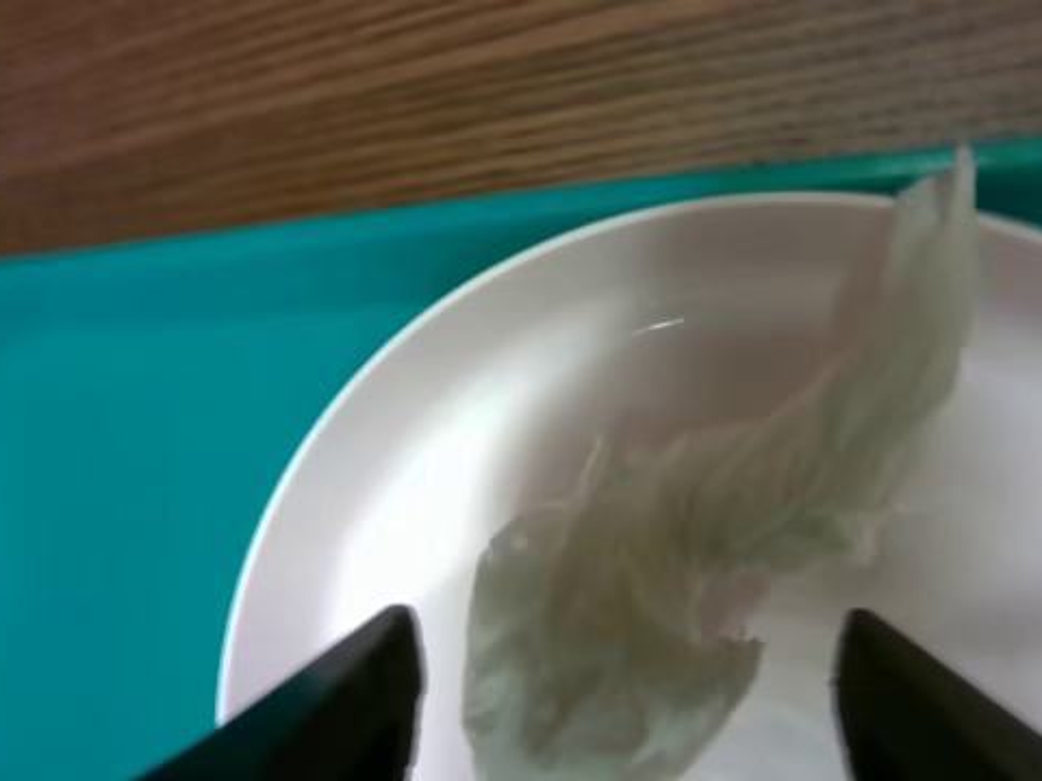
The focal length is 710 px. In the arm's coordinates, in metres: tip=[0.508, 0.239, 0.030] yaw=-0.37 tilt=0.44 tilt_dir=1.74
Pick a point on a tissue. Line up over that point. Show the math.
Tissue: at (695, 541)
Going straight down, the gripper lands at: (650, 600)
Error right in the image: about 0.007 m
Error up in the image: about 0.010 m
Image right, in the arm's axes = (cos(yaw), sin(yaw)) = (cos(-0.37), sin(-0.37)) = (0.932, -0.362)
Image up, in the arm's axes = (-sin(yaw), cos(yaw)) = (0.362, 0.932)
Move = error right * image right + error up * image up = 0.007 * (0.932, -0.362) + 0.010 * (0.362, 0.932) = (0.010, 0.007) m
Target = tip + move = (0.508, 0.239) + (0.010, 0.007) = (0.518, 0.246) m
Length of the move = sqrt(0.010^2 + 0.007^2) = 0.012 m
Lined up before moving (within 0.02 m)? 0.012 < 0.02, so yes
